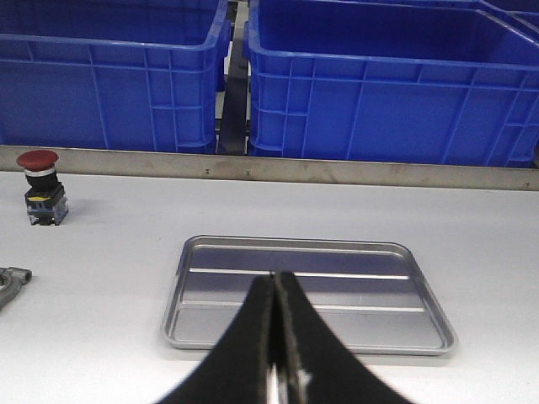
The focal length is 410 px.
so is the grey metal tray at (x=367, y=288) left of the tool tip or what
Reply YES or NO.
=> NO
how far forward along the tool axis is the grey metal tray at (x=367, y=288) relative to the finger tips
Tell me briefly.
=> 24 centimeters ahead.
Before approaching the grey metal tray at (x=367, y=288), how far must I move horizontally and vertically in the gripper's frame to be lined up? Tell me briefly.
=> Move the gripper 9 centimeters right and 15 centimeters down.
